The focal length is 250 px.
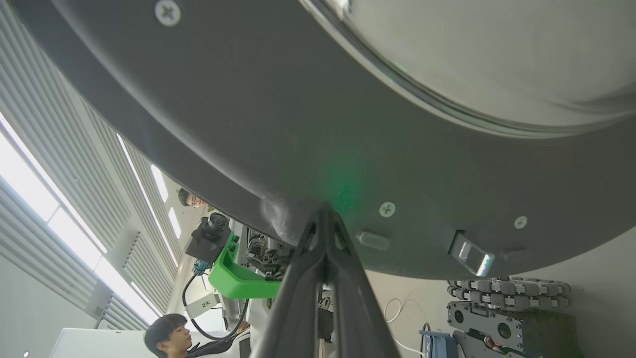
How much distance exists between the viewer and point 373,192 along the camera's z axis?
4.36 inches

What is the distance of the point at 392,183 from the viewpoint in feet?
0.358
